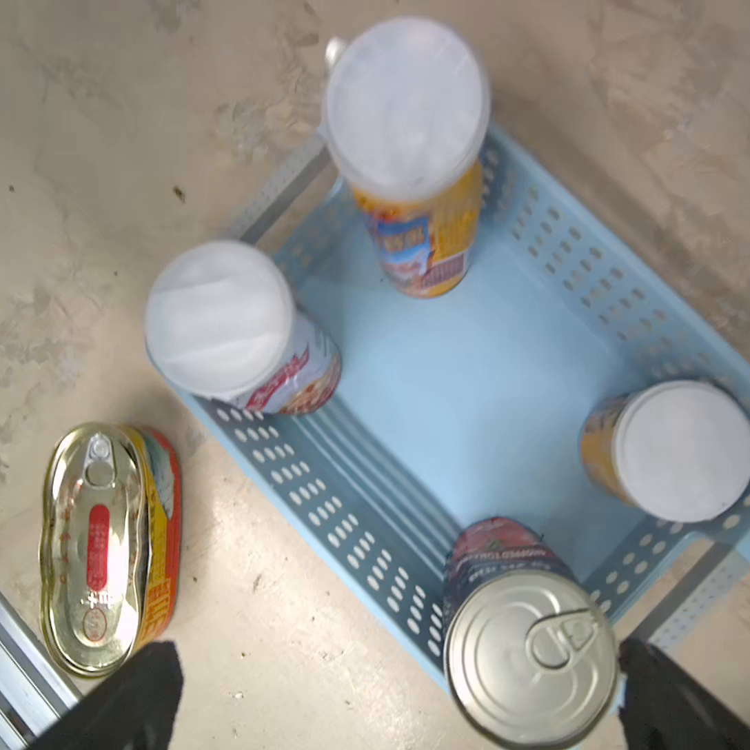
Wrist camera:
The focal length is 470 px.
Operator check: the yellow can left or right of TCP?
A: right
B: left
-> A: right
Along the approach axis only, how far from the fingertips to the yellow can?
A: 30.7 cm
B: 14.0 cm
C: 2.9 cm
D: 6.4 cm
-> B: 14.0 cm
